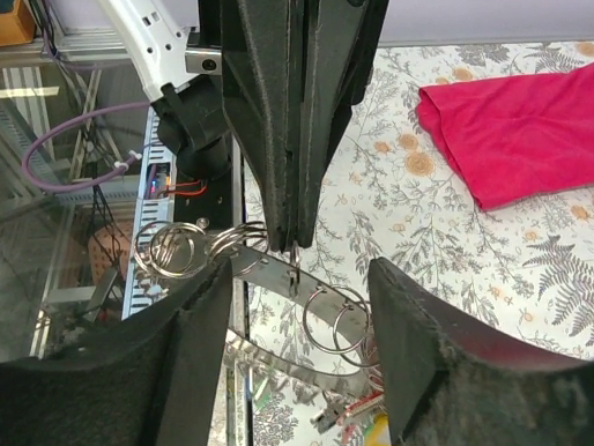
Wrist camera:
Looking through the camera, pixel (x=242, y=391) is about 44.8 cm away.
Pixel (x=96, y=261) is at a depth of 52.0 cm.
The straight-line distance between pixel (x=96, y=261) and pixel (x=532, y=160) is 55.6 cm.
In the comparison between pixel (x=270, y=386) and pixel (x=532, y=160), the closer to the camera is pixel (x=270, y=386).
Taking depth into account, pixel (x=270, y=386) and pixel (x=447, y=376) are 41.0 cm apart.
